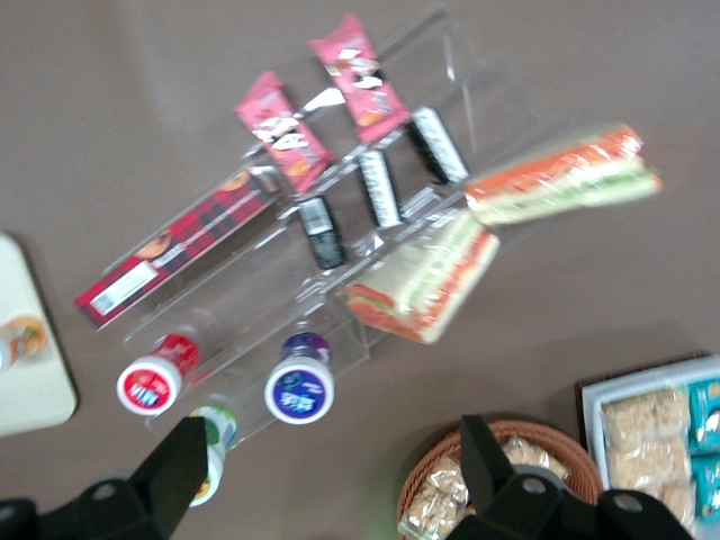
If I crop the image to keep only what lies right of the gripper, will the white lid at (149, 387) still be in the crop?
no

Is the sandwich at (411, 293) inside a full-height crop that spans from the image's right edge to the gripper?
yes

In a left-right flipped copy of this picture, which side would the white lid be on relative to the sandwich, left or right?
right

